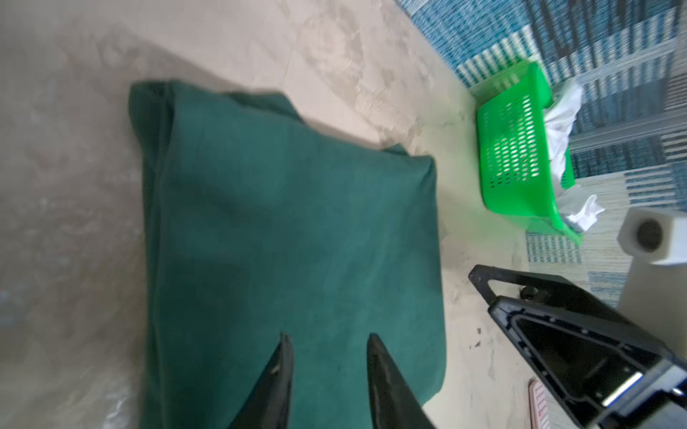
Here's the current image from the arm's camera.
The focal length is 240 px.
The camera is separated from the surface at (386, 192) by 21.6 centimeters.
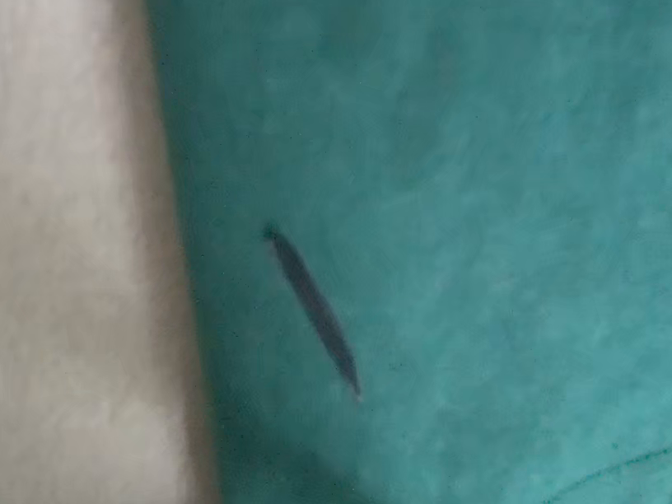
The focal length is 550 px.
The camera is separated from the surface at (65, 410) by 7.0 centimeters.
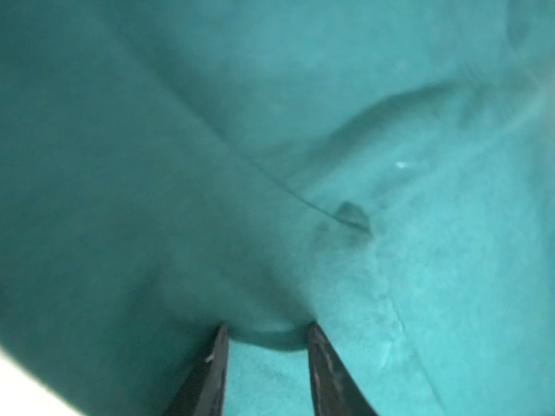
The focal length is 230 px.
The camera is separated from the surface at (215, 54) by 7.2 centimeters.
